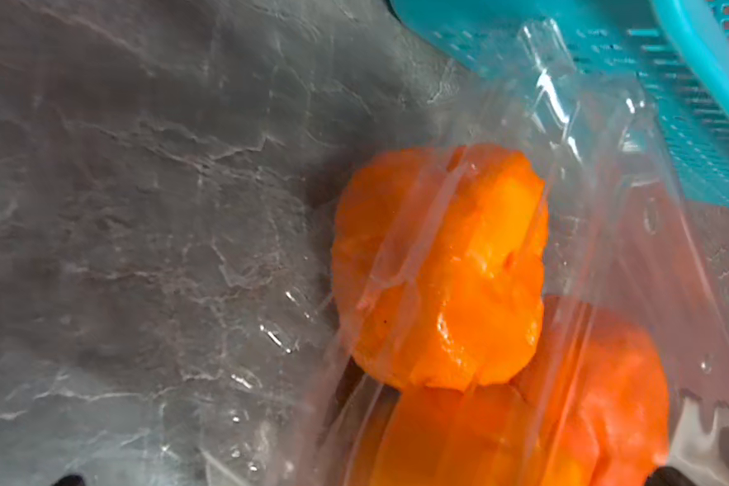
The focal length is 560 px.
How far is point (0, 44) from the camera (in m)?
0.119
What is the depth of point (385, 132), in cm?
20.4
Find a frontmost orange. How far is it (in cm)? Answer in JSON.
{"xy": [437, 268], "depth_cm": 13.9}
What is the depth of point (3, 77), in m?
0.119
